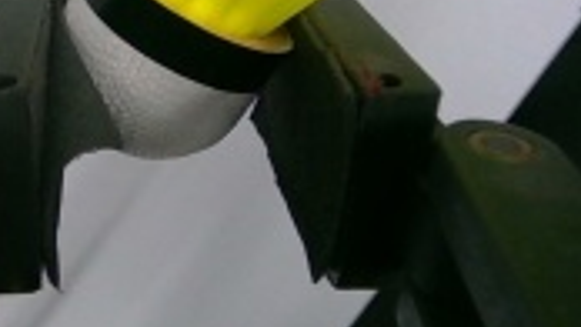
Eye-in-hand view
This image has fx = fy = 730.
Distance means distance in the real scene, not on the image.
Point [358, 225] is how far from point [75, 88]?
41 mm.
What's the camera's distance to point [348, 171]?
85 mm.
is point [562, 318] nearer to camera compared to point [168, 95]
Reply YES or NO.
YES.
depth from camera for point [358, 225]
89 mm.
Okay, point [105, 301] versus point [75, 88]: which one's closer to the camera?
Point [75, 88].
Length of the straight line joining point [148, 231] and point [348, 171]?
108 mm.
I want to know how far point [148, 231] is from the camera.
183 mm.
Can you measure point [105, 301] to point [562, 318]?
141 mm.
